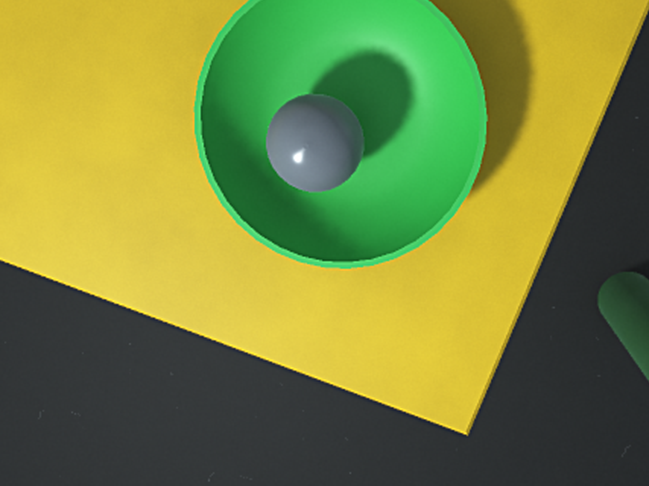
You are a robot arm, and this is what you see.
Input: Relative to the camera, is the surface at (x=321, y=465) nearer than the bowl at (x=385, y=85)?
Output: No.
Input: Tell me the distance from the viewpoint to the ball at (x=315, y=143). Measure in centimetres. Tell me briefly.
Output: 30.5 centimetres, roughly.
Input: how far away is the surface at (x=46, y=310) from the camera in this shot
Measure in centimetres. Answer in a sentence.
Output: I'd say 130.3 centimetres.
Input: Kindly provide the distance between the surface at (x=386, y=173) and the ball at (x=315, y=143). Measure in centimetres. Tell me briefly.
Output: 5.3 centimetres or so.
